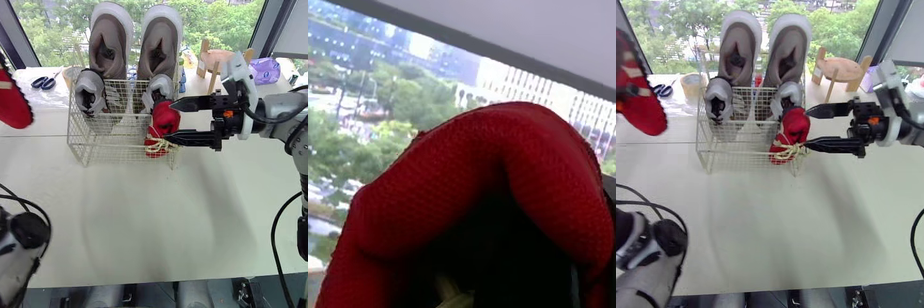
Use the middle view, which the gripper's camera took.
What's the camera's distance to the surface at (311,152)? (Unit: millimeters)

893 mm

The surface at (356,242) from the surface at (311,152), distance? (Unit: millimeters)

862 mm

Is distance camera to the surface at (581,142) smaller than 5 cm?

No

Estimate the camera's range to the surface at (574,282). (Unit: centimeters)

6.0 cm

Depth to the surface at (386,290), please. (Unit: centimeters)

7.9 cm

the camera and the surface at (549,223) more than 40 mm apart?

Yes

